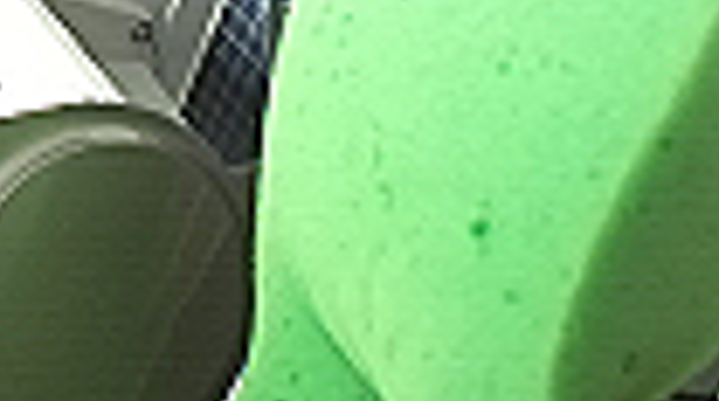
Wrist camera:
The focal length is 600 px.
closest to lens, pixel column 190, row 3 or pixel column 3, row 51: pixel column 3, row 51
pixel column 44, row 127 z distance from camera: 18 cm
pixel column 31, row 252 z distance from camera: 17 cm
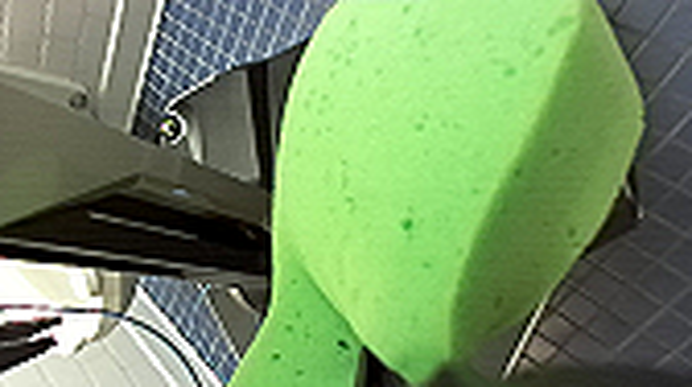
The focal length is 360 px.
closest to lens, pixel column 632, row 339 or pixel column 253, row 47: pixel column 632, row 339
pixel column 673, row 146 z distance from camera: 51 cm
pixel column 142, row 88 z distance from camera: 116 cm
